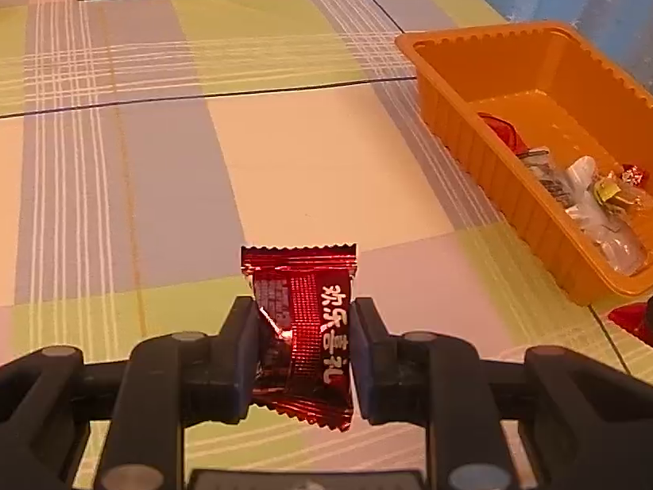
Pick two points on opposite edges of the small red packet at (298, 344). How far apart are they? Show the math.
True span ≈ 4.6 cm
Opposite edges: (298, 248), (298, 418)
Span in pixels = 418 - 248 = 170 px
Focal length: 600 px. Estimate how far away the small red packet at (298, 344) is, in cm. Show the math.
Depth = focal length · true span / span in pixels = 600 · 4.6 / 170 = 16.2 cm
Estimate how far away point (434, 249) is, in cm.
39.6
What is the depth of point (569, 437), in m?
0.069
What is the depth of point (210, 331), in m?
0.326
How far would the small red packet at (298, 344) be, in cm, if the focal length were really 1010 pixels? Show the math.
Depth = focal length · true span / span in pixels = 1010 · 4.6 / 170 = 27.3 cm
